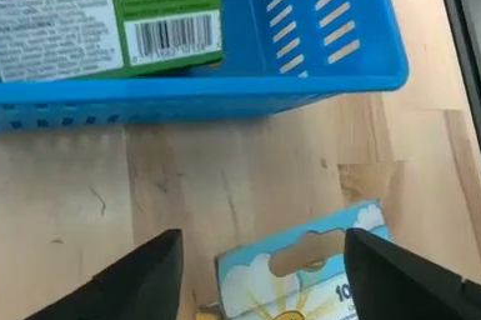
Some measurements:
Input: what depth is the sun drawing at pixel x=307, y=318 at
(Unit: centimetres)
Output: 12.3 cm
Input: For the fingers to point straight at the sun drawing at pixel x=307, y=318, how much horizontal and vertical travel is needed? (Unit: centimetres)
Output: Right by 1.4 cm and down by 2.8 cm
